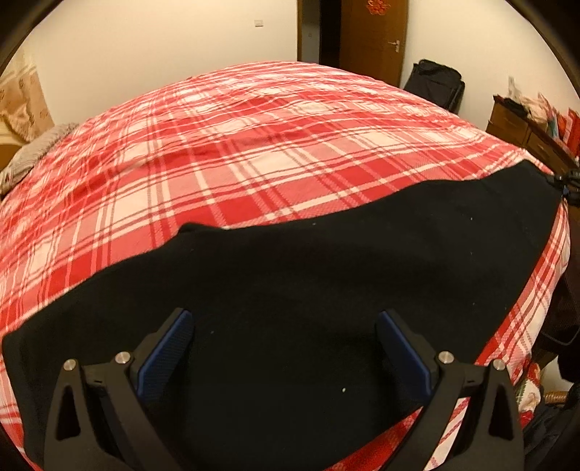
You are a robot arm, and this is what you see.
how about the point at 163,290, is it farther than 300 mm from the camera
Return a boolean. Answer: false
Measure the bed at 253,145 to the point at 367,134, straight line. A rough figure will do. It may not be in the frame, in which case answer 'None'. Answer: 167 mm
Please give distance of the point at 409,264 from the point at 400,209. A rough figure will do. Answer: 56 mm
